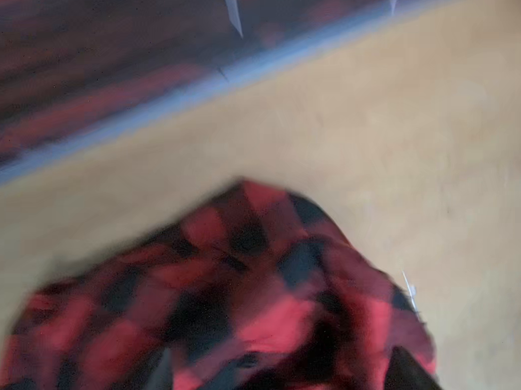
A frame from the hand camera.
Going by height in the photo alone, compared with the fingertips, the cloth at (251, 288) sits higher.
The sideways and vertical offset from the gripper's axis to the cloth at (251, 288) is 0.9 centimeters left and 7.3 centimeters down.
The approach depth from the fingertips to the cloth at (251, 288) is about 10.2 centimeters.
